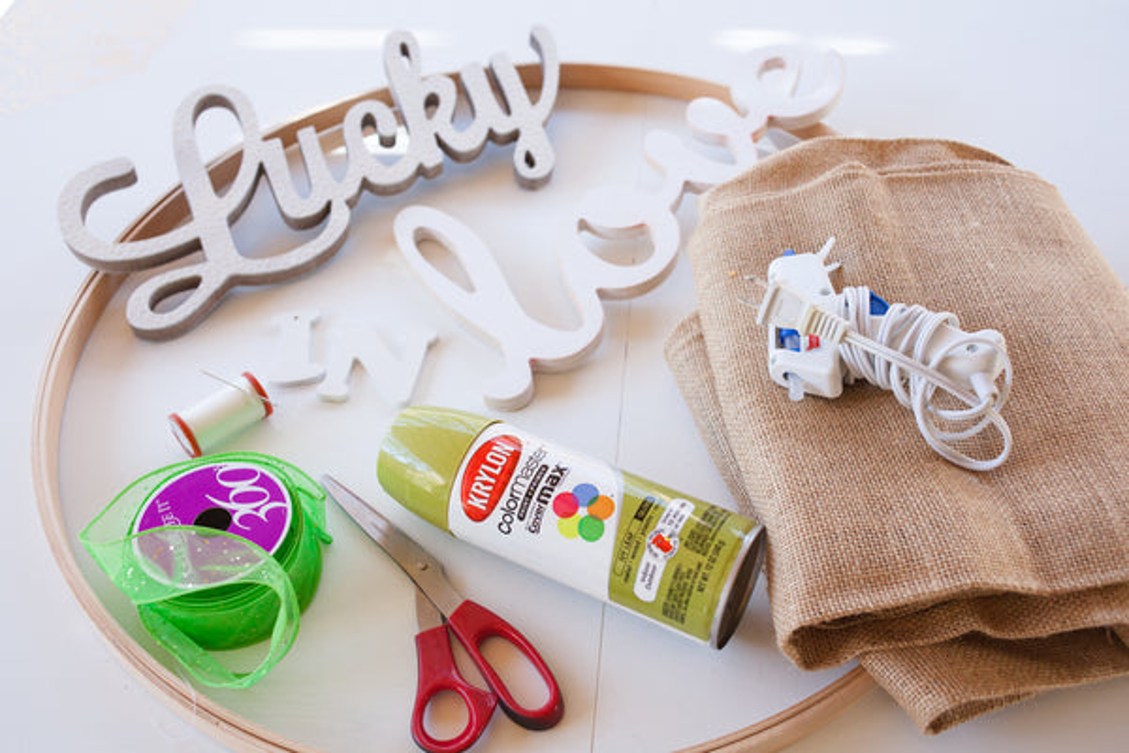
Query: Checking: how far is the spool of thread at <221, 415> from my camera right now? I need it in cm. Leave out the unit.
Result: 75.4
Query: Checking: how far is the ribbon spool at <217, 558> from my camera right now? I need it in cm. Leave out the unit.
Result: 65.7
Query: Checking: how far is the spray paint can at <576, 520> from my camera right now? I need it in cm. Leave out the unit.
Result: 68.5
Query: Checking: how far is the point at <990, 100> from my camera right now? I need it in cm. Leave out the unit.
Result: 96.0
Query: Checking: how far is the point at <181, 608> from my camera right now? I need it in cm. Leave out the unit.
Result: 66.6
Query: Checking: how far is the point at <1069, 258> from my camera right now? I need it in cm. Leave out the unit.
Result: 74.3
